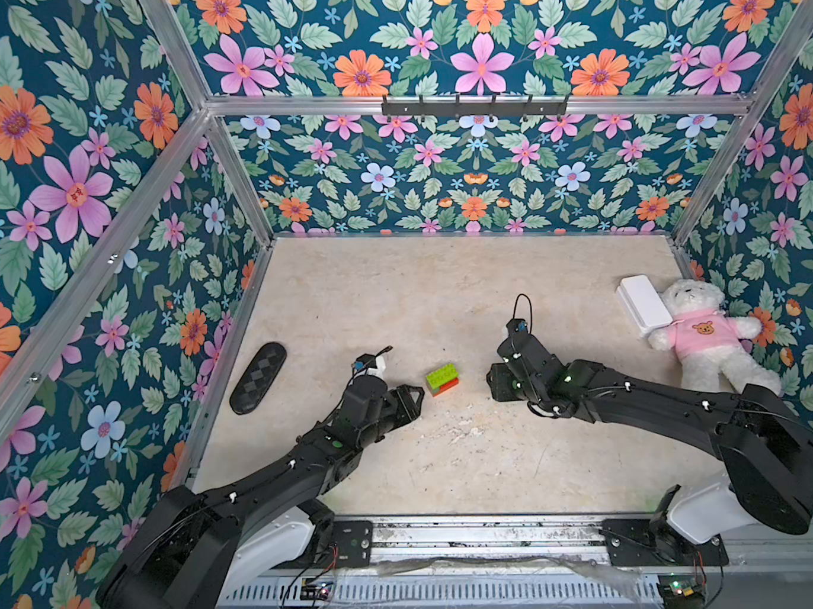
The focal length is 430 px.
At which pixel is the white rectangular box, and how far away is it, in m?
(642, 300), 1.034 m
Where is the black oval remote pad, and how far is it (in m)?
(269, 359), 0.951 m
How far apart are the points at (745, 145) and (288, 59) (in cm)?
102.6
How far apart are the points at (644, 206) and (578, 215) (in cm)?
17.7
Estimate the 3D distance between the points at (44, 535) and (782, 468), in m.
0.929
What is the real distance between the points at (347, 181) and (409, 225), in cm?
21.3
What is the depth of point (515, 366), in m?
0.679
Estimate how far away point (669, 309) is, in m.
0.999
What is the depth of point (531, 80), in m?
0.921
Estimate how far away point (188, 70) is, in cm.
87.3
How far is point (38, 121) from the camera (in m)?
0.596
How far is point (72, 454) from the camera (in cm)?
65.7
